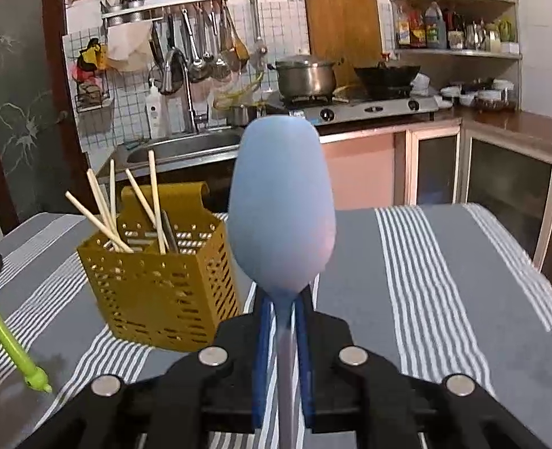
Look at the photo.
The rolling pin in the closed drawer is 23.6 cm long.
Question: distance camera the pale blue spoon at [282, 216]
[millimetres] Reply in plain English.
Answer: The scene depth at the pale blue spoon at [282, 216] is 97 mm.

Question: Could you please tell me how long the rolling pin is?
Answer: 23.6 cm

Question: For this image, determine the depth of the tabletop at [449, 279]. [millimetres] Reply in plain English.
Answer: The range from the camera to the tabletop at [449, 279] is 404 mm.

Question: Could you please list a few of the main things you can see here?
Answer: Utensil, holder, striped cloth, pots, stove, gripper

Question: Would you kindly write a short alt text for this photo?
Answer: A robot gripper holds a utensil upright above a table in a kitchen.

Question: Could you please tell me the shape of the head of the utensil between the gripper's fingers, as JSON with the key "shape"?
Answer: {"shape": "rounded oval"}

